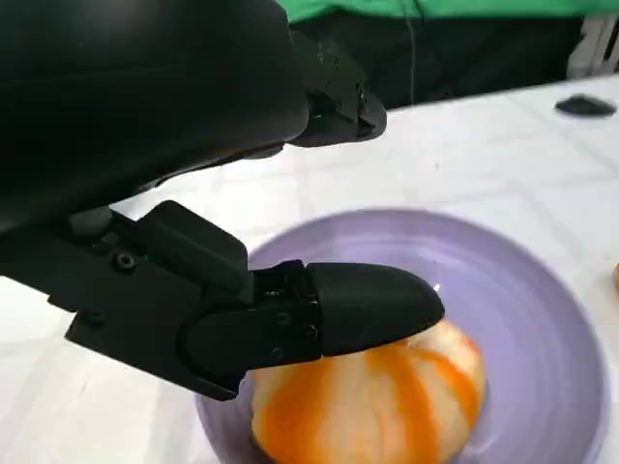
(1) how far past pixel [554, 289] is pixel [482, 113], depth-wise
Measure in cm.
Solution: Roughly 24.9 centimeters farther from the camera.
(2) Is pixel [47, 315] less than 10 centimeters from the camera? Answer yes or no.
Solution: no
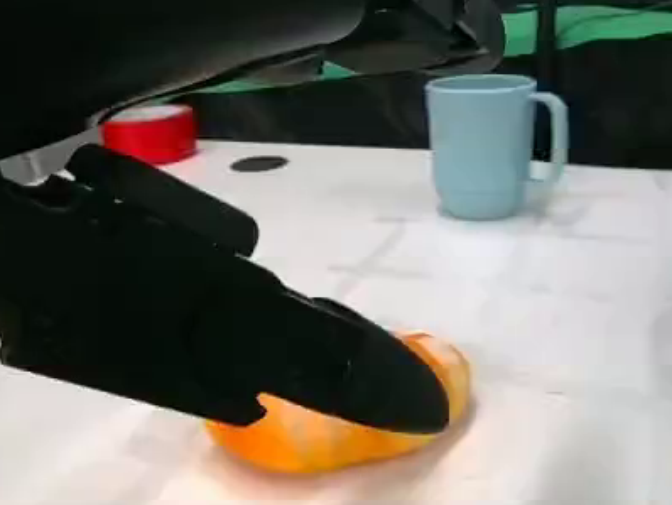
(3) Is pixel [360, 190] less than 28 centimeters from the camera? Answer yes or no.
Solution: no
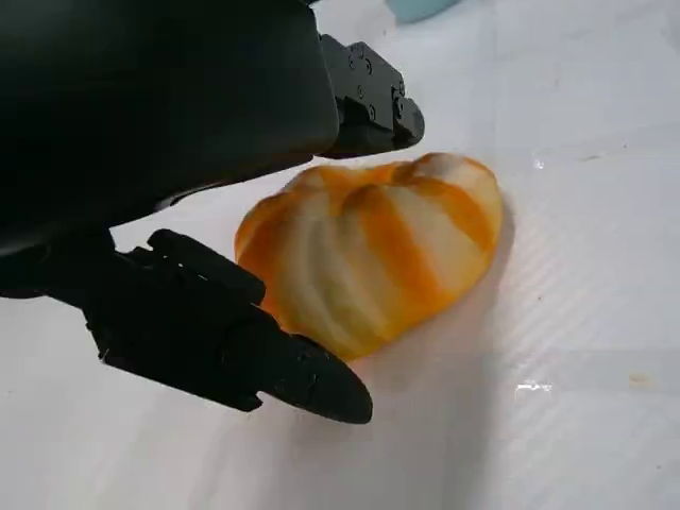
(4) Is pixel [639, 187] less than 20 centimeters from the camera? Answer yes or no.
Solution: yes
